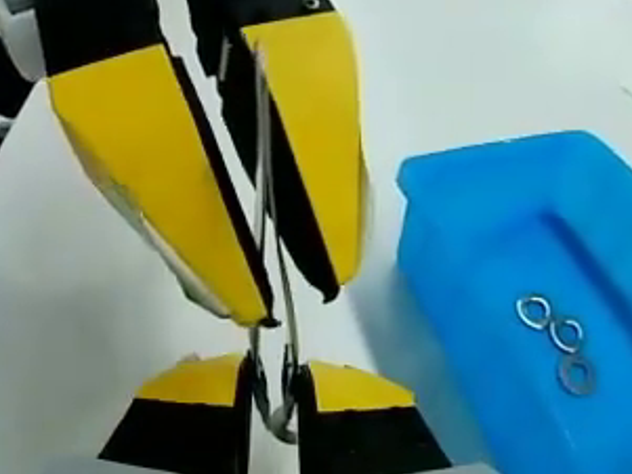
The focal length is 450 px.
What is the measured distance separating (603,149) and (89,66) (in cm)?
22.7

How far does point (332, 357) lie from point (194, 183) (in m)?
0.128

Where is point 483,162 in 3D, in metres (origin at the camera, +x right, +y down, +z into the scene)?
(0.075, -0.031, 0.187)

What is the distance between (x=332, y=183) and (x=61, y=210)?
0.682ft

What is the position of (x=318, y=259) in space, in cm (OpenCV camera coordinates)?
(0.0, 0.4, 7.0)

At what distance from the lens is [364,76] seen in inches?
13.55

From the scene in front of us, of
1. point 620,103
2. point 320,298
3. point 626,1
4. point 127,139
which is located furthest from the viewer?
point 626,1

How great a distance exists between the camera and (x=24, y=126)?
277mm

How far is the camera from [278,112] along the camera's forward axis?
0.227 feet

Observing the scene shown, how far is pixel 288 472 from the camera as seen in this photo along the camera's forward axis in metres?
0.139

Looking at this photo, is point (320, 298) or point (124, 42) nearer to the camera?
point (124, 42)

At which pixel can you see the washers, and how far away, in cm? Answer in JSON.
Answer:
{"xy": [559, 336], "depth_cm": 17.4}

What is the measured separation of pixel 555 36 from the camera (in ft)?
1.508

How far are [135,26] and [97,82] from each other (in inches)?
0.50

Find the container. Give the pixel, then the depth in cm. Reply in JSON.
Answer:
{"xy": [509, 198], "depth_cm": 20.8}

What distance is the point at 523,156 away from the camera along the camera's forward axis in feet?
0.635

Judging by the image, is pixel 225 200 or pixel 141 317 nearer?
pixel 225 200

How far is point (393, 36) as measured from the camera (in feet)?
1.353

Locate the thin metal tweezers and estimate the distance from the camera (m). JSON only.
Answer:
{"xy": [267, 198], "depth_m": 0.071}

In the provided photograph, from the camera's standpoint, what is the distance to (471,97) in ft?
1.072
